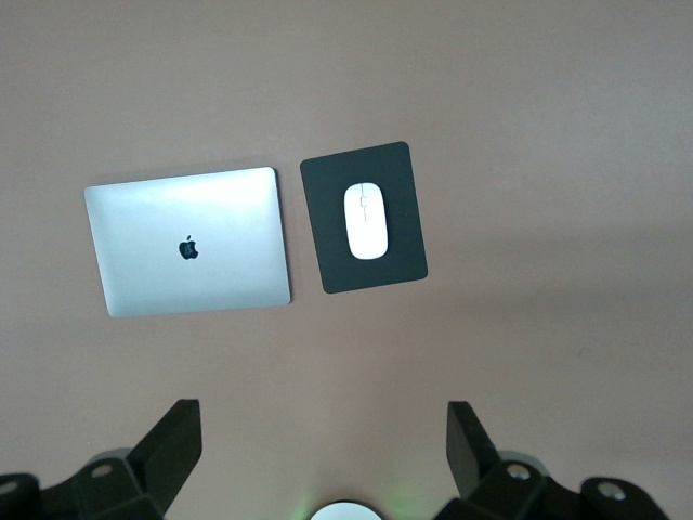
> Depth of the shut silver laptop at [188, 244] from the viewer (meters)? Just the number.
0.652
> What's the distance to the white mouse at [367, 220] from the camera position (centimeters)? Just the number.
62.1
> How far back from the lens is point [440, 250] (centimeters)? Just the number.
64.0
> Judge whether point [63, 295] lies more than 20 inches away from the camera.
Yep
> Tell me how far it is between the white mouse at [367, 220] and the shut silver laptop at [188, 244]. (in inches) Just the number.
11.0
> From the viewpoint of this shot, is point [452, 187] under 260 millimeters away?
Nope
